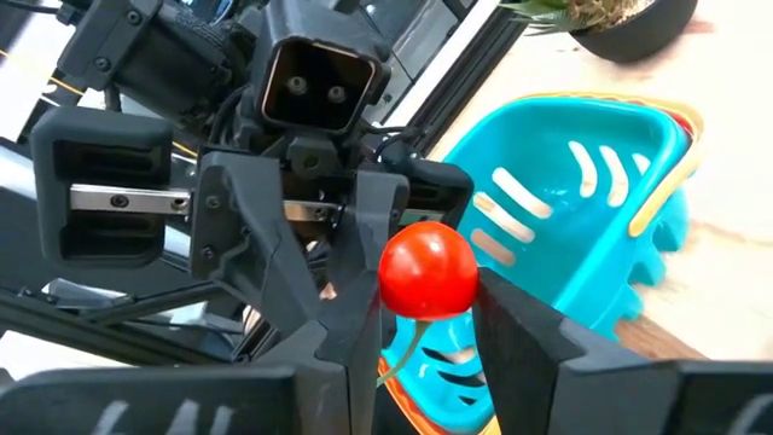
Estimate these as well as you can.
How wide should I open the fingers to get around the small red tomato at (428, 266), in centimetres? ~2.5 centimetres
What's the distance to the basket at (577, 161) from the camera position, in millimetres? ~314 millimetres
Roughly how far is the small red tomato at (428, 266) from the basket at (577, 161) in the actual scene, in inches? ~10.5 inches
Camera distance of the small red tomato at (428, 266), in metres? ~0.093 metres
